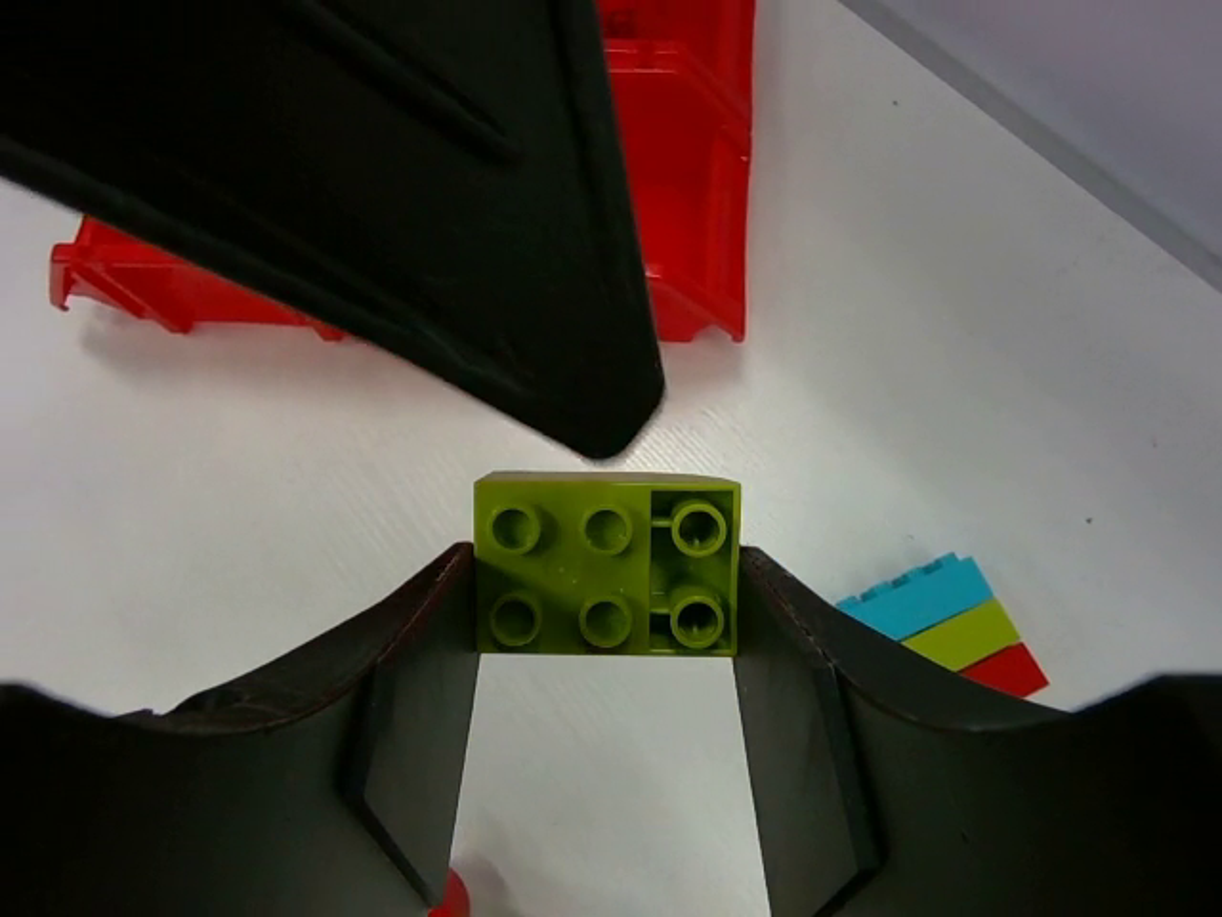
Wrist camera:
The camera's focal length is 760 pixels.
* **distance between the tray located at (678, 172) and the lime green brick located at (608, 564):** 325 mm
* **the lime green brick real-world length:** 45 mm
* **the lime green brick grip opening:** 31 mm
* **viewer distance to the lime green brick:** 130 mm
